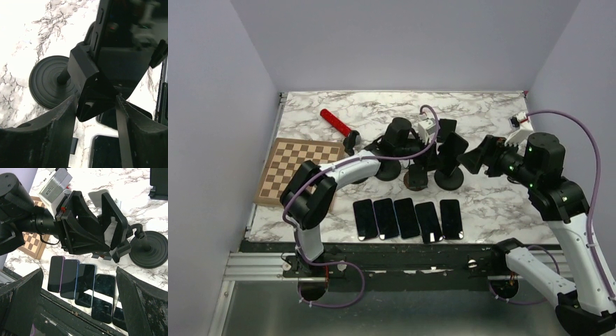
**In the approach direction, what's the distance between the fingertips and the phone at column 138, row 23?**
0.015 m.

**State the lateral offset of the phone at column 138, row 23 with respect to the gripper tips.**
Right: 0.032 m.

